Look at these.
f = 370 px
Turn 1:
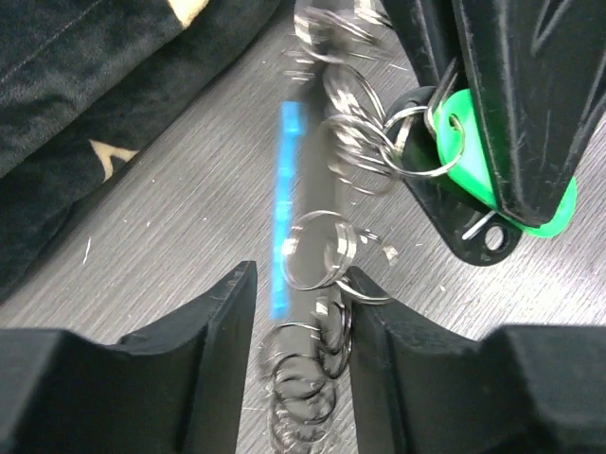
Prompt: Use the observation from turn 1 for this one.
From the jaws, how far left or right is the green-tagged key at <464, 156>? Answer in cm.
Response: Right 3.7 cm

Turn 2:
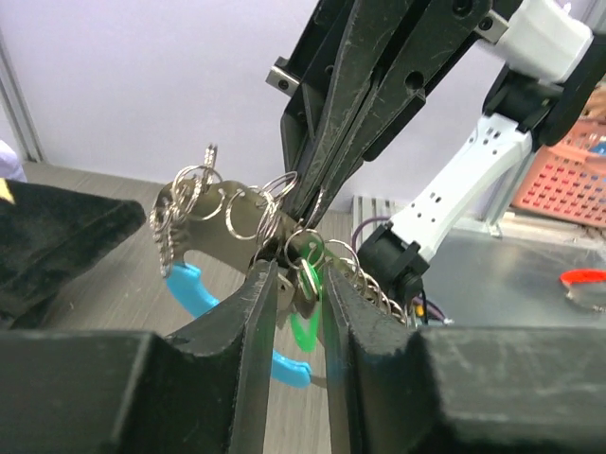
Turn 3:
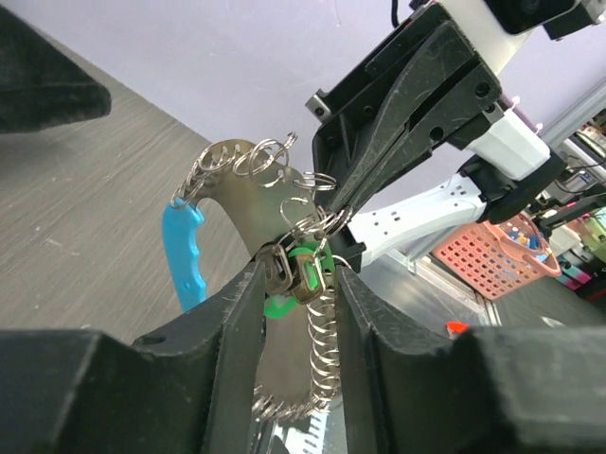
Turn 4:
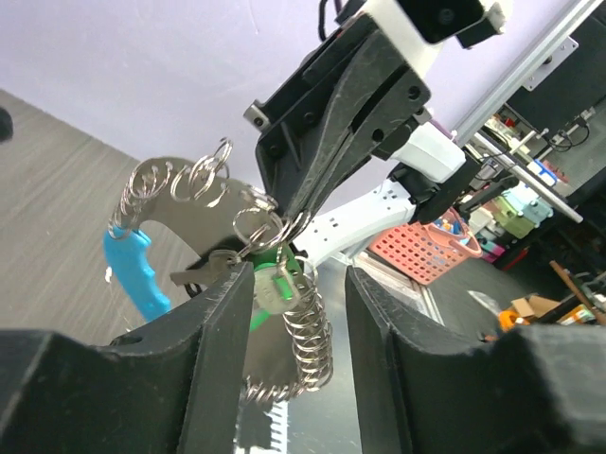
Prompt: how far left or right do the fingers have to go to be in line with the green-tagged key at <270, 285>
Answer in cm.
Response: Left 1.4 cm

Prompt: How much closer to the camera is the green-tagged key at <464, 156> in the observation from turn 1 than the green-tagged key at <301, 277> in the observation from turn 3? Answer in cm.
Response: 9.6 cm

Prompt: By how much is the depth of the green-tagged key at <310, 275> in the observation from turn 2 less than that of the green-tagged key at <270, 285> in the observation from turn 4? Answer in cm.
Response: 2.6 cm

